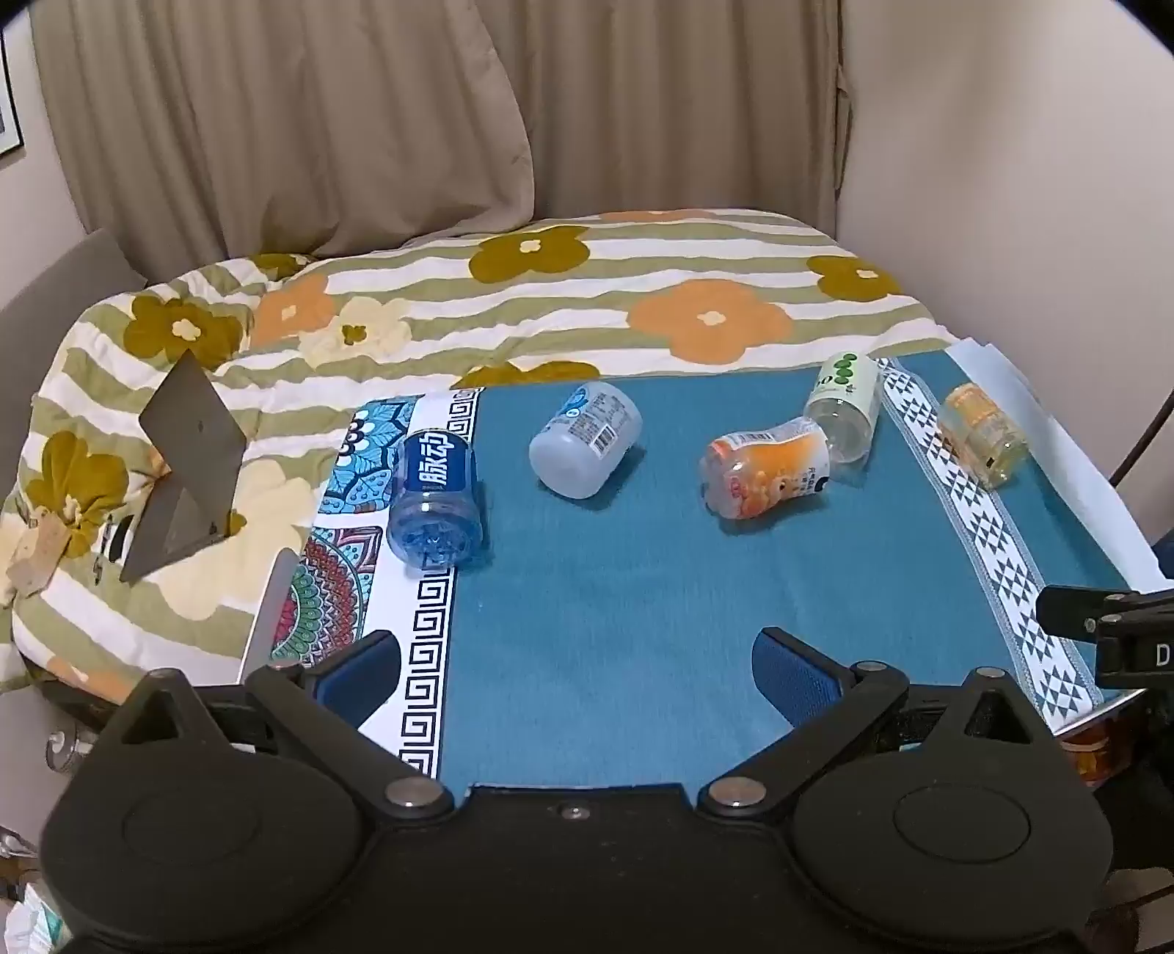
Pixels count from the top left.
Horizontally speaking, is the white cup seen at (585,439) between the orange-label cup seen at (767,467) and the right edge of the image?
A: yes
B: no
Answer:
B: no
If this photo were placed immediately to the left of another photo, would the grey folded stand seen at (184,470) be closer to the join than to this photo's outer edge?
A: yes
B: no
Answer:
B: no
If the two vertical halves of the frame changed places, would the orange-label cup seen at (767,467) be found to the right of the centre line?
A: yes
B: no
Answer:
B: no
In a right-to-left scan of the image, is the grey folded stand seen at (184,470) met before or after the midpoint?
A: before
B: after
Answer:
B: after
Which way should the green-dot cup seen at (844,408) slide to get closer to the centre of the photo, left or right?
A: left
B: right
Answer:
A: left
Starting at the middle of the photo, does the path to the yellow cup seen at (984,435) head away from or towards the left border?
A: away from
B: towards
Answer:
A: away from
